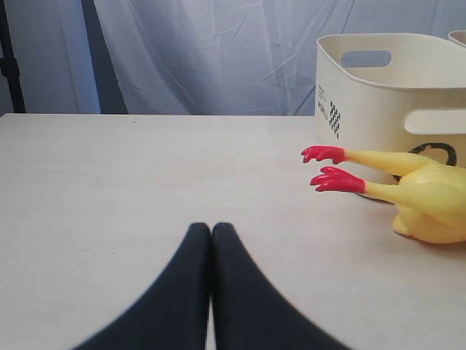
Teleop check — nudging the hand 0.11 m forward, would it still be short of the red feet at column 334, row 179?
yes
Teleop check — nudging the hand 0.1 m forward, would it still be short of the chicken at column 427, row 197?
yes
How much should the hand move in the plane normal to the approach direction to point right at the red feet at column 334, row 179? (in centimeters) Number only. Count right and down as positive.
+11.1, +8.1
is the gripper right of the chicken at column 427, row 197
no
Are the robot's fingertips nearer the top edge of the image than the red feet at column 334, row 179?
no
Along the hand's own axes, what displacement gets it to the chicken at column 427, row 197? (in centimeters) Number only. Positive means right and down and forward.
+19.2, +9.4, +21.2
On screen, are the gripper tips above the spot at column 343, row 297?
yes
